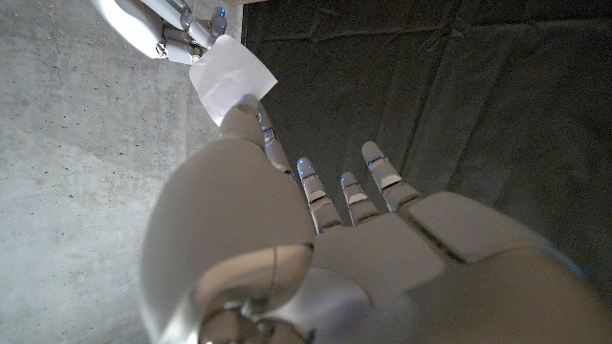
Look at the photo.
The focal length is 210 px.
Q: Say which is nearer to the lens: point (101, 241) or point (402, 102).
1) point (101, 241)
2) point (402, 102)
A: 2) point (402, 102)
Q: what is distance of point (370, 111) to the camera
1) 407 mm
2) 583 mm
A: 2) 583 mm
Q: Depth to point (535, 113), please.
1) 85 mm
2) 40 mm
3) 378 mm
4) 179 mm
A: 3) 378 mm
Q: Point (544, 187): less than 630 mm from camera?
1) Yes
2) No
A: 1) Yes
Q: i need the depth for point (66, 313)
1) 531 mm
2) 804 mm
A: 2) 804 mm
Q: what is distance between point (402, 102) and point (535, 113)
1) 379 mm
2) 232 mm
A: 2) 232 mm
